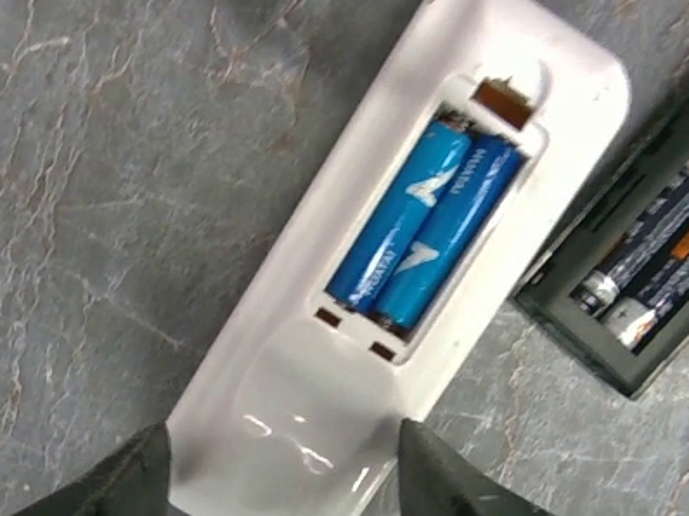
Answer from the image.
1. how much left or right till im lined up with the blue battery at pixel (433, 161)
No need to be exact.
right 3cm
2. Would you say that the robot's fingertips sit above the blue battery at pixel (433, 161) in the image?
nope
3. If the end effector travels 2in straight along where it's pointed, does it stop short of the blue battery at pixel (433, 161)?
nope
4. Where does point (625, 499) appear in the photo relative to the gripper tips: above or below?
below
